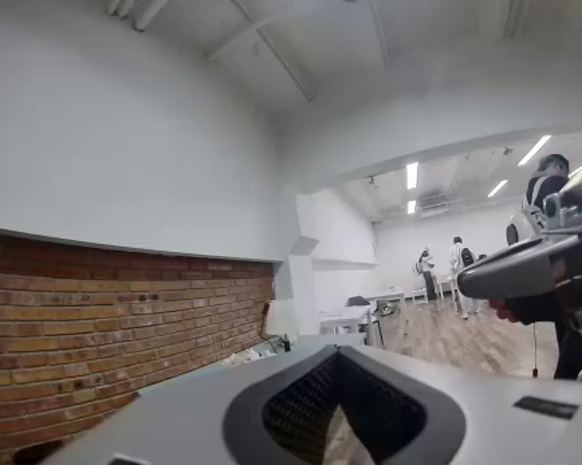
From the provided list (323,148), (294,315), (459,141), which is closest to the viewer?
(294,315)

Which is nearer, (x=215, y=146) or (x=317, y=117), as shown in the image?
(x=215, y=146)

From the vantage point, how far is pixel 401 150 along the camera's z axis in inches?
56.16

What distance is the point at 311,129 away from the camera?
6.270 ft

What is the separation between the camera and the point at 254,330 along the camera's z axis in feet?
4.792

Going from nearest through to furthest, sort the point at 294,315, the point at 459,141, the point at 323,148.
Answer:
1. the point at 294,315
2. the point at 459,141
3. the point at 323,148

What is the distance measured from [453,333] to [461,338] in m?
0.269

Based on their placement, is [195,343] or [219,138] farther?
[219,138]

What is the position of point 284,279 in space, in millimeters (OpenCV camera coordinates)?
(-58, 413, 1764)

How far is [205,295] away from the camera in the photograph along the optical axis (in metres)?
1.225

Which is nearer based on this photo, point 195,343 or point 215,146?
point 195,343

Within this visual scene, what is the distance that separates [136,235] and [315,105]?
195.0 cm

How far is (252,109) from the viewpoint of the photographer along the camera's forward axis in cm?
183.3

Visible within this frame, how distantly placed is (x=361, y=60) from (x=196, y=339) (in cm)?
263.4

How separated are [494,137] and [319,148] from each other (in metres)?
1.501

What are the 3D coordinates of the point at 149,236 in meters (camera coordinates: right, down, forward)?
(-0.679, 0.011, 0.899)

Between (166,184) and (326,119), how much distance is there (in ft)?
5.010

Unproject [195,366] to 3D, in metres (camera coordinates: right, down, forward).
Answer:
(-0.579, 0.756, 1.003)

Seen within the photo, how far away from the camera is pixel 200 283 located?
1213 mm

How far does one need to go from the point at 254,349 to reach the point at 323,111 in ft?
7.212

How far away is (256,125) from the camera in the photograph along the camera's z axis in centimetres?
185.4

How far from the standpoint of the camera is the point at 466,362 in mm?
1327

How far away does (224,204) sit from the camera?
135.9 cm
